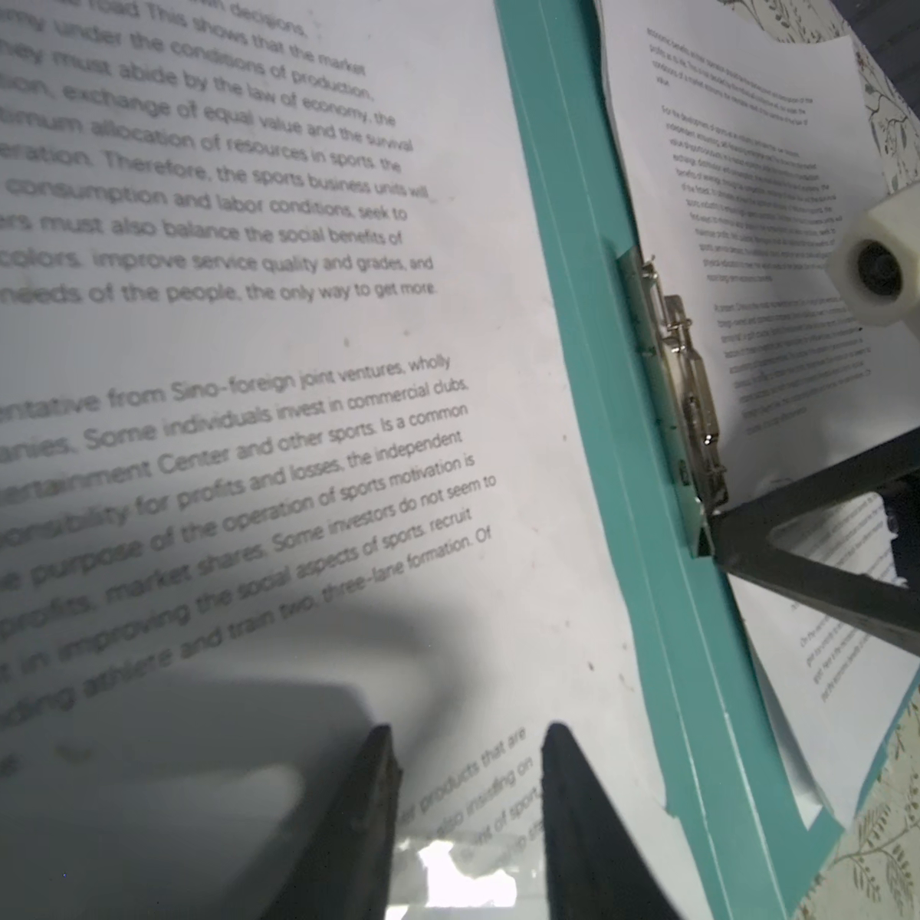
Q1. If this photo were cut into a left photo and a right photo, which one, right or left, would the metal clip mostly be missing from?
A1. left

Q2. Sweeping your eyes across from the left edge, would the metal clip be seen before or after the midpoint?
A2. after

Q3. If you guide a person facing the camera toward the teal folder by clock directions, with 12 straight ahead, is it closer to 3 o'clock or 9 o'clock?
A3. 9 o'clock

